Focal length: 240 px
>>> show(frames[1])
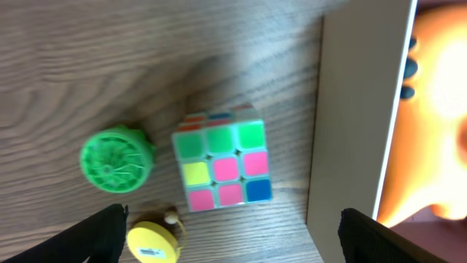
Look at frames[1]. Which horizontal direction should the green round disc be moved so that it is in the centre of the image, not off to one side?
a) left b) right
b
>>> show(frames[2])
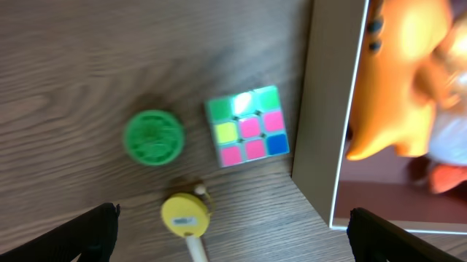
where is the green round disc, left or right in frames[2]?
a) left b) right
a
